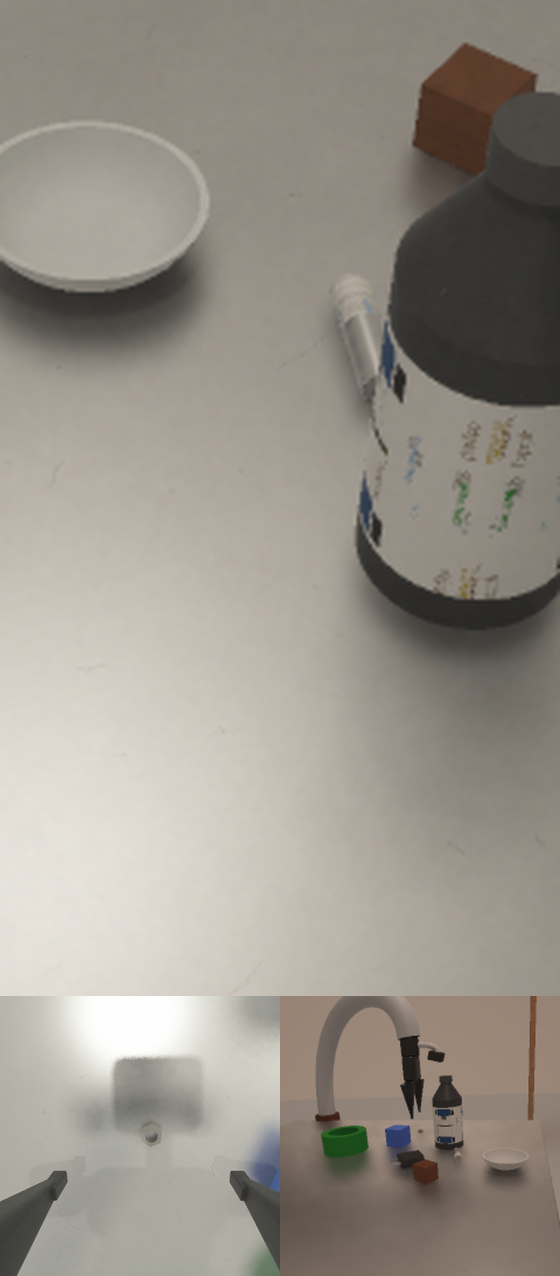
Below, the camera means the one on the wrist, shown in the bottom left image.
What's the distance from my viewpoint to point <172, 1168>? Don't use digits. -> Twenty-one centimetres.
Estimate the camera's range to point <39, 1017>. Don't use digits. -> Eighteen centimetres.
From this vantage point, how far off is the nut at <154, 1140>? Don't use digits. -> Twenty centimetres.
